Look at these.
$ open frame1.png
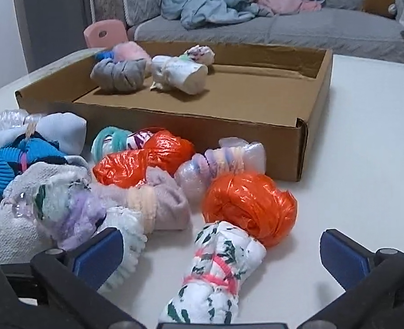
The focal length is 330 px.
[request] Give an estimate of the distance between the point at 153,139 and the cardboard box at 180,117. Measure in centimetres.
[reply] Around 2.7 centimetres, point to point.
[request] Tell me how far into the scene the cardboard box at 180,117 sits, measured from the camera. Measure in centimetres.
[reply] It's 24.1 centimetres away.
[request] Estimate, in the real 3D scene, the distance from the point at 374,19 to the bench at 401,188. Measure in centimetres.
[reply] approx 128.8 centimetres
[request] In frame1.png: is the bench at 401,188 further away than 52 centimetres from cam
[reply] No
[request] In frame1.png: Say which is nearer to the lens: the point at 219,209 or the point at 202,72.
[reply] The point at 219,209, it seems.
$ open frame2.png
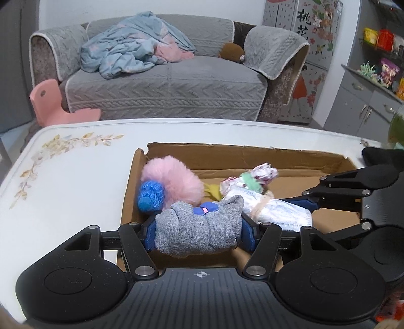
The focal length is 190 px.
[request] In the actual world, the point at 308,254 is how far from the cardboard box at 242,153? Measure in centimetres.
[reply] That's roughly 17.9 centimetres.
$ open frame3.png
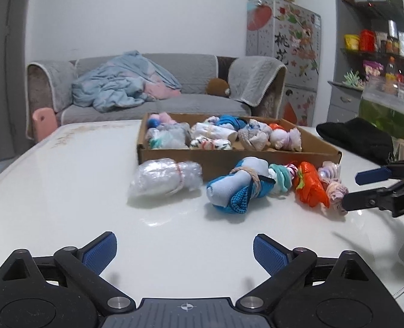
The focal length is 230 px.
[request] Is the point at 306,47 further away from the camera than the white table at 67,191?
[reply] Yes
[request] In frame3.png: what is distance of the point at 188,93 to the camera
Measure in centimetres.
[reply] Looks like 176.6 centimetres.
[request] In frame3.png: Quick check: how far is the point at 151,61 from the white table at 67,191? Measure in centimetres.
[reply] Looks like 165.0 centimetres.
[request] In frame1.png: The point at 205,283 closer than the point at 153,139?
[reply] Yes
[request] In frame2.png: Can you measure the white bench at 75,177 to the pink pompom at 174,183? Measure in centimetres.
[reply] It's about 15.7 centimetres.
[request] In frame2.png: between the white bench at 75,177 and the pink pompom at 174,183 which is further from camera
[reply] The white bench lies farther out.
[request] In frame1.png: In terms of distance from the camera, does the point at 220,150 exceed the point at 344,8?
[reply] No
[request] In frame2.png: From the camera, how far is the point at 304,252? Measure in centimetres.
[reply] 6.6 centimetres.
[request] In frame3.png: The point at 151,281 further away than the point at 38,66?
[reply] No
